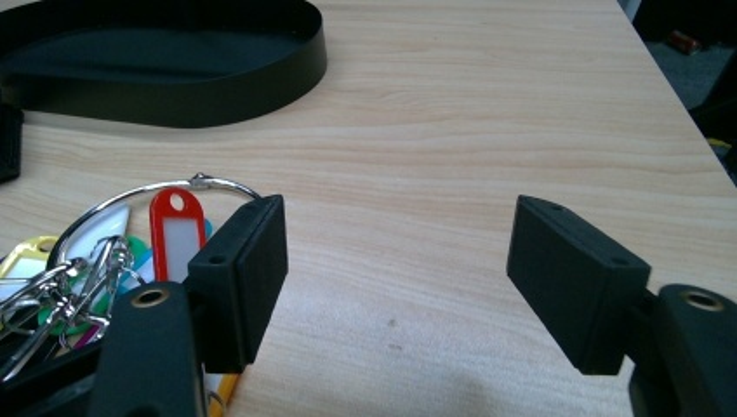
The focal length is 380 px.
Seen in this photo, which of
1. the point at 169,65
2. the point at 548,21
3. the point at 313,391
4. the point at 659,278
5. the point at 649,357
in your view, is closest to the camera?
the point at 649,357

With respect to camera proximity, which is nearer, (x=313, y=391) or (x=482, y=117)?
(x=313, y=391)

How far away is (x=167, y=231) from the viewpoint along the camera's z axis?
0.447 ft

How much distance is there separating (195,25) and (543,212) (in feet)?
1.170

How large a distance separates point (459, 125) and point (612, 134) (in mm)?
83

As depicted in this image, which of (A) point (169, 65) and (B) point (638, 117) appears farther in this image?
(A) point (169, 65)

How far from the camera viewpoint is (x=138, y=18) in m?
0.355

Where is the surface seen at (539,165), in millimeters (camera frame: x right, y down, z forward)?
(88, -22, 191)

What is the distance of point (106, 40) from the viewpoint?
33.8 cm

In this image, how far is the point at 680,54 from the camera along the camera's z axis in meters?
1.540

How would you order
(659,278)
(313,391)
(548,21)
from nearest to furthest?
1. (313,391)
2. (659,278)
3. (548,21)

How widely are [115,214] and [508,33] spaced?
0.307 metres

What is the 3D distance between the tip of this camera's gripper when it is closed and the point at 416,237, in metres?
0.051

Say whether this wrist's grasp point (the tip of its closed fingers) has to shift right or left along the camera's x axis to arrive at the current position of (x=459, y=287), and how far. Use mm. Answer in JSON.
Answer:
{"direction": "right", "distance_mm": 26}

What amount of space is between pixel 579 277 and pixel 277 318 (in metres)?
0.102

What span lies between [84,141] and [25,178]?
0.036 m

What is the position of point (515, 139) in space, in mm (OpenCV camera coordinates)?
(82, -38, 207)

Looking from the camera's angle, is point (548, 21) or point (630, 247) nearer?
point (630, 247)

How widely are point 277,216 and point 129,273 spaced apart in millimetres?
86

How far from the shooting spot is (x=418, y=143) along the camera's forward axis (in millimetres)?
209

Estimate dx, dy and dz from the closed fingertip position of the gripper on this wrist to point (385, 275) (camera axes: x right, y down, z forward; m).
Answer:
(-0.002, 0.018, 0.037)

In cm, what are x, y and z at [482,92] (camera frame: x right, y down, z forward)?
(7.5, -7.6, 24.4)

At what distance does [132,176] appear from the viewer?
0.661 feet

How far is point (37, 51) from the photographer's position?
0.329m

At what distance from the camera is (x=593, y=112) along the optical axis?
22.3cm

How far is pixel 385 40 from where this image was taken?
30.9 cm

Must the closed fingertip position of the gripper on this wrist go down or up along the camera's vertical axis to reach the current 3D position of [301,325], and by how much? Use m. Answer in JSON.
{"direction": "down", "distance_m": 0.034}
